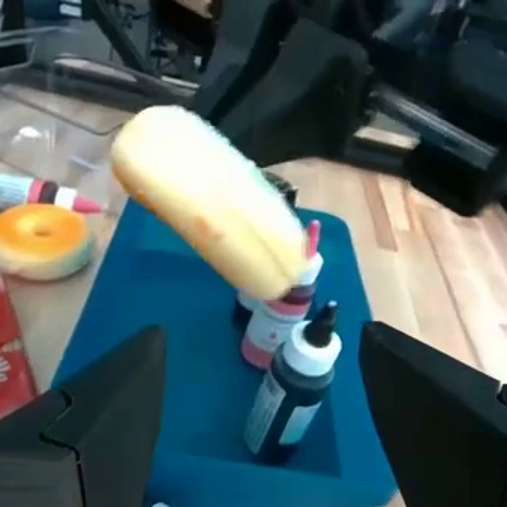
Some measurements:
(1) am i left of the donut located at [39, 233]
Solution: no
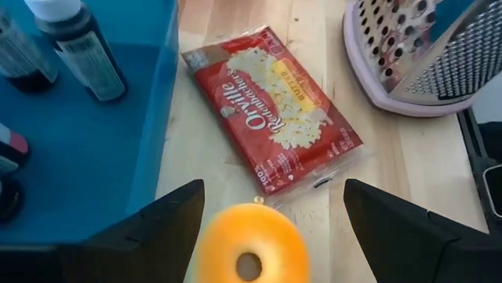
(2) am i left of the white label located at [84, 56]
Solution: no
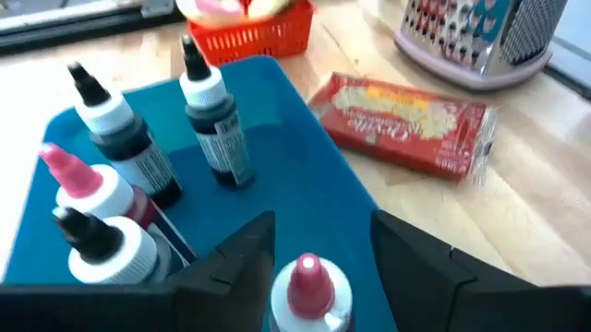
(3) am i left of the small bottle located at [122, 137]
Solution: no
